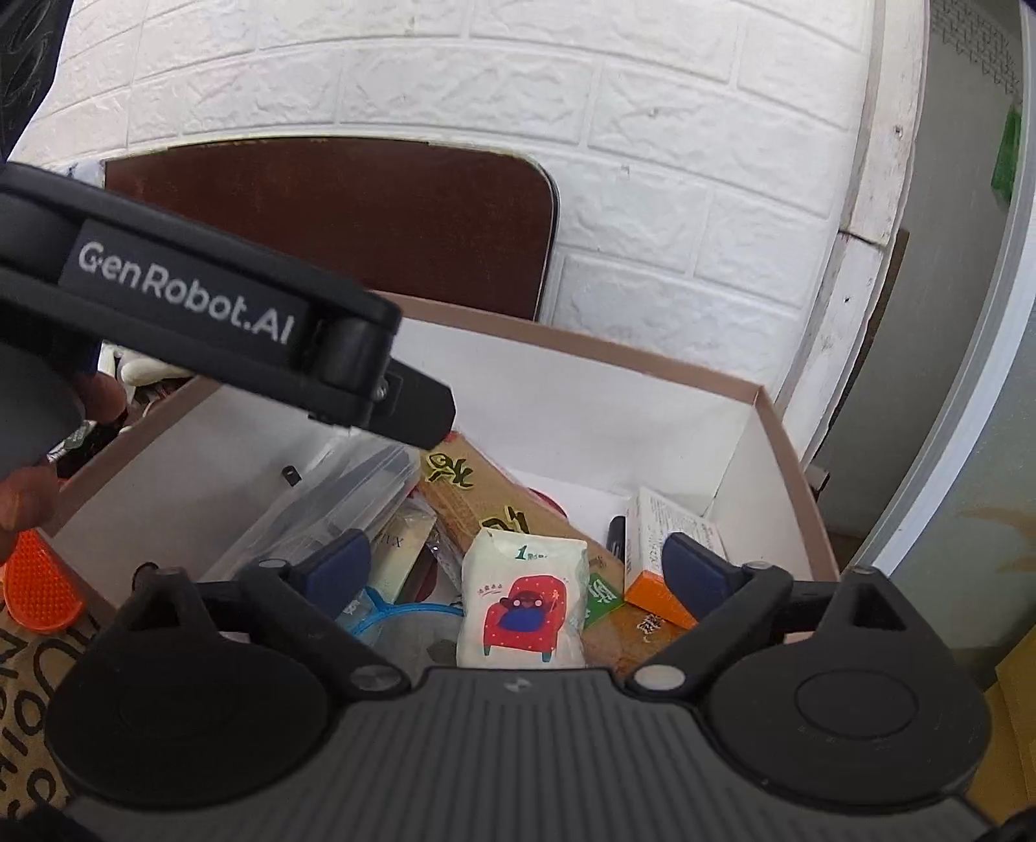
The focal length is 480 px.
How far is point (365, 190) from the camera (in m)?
0.290
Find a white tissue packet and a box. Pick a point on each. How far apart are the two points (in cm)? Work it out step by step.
White tissue packet: pixel (523, 586), depth ~ 19.5 cm
Box: pixel (588, 419), depth ~ 32.8 cm
Offset across the image ~ 8.5 cm
Depth offset = 32.8 - 19.5 = 13.3 cm
Distance = sqrt(offset across the image**2 + depth offset**2) = sqrt(8.5**2 + 13.3**2) = 15.8 cm
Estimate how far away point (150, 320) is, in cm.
4.5
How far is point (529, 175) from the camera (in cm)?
26.9
